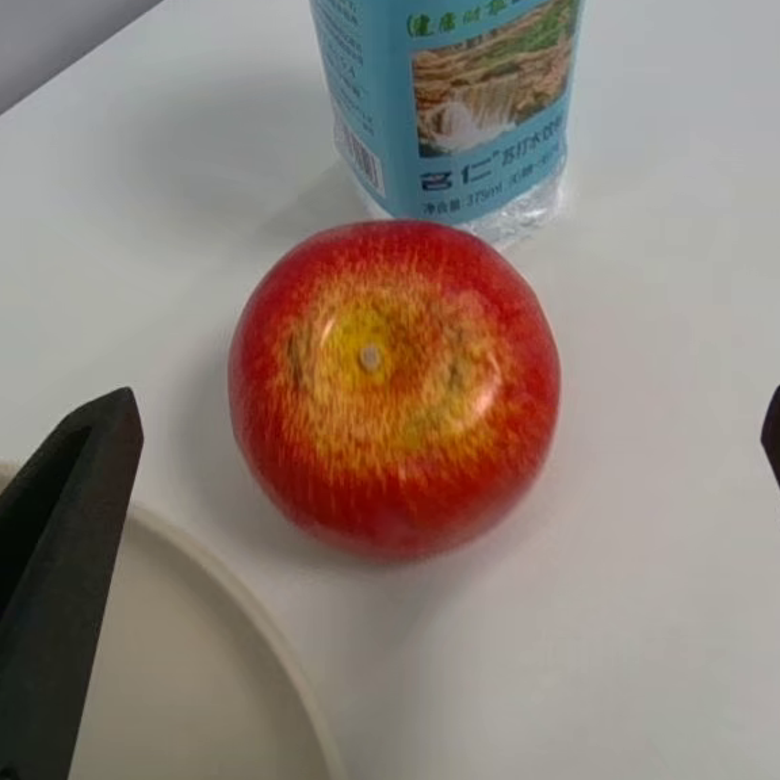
Query: How much is the width of the apple?
Result: 7.0 centimetres
Query: From this vantage point, how far off is the apple?
Result: 17.4 centimetres
